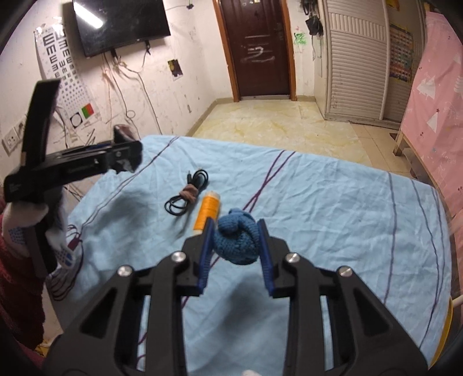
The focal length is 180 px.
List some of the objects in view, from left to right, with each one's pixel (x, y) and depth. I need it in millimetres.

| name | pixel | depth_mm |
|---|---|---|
| coiled black cable | [177, 205] | 194 |
| orange thread spool | [209, 207] | 182 |

